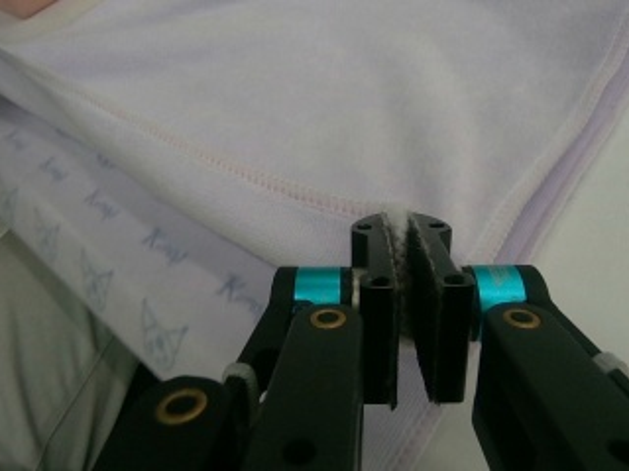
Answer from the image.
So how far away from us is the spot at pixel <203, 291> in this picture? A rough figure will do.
about 16 cm
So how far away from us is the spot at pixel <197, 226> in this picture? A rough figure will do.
about 18 cm
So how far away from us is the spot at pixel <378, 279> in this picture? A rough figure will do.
about 8 cm
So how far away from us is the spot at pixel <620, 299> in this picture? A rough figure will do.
about 12 cm
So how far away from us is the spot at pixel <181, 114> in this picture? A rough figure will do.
about 22 cm
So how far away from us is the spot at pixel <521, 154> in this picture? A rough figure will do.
about 16 cm
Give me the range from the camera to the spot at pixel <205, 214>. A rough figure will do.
about 17 cm
